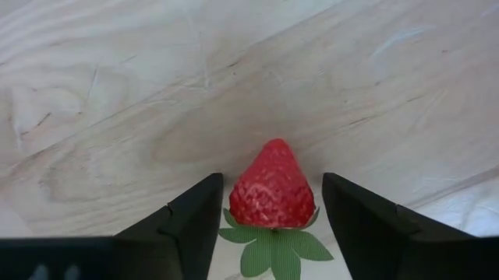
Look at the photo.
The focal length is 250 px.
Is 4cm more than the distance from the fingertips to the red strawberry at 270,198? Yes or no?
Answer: yes
